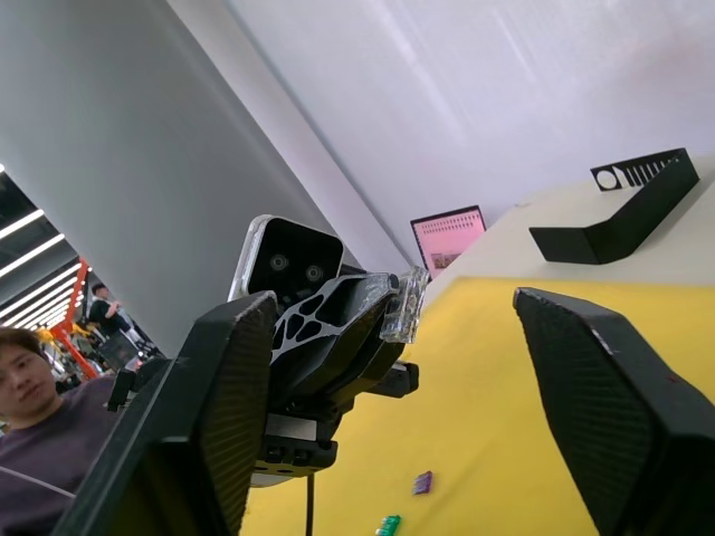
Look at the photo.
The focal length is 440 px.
**From this vantage point, how far off is the point at x=663, y=488?**
0.064 meters

**What's the depth of the point at x=165, y=398 in this frame?**
0.062 meters

**Find the distance between the point at x=272, y=446 and the camera.**
0.142 meters

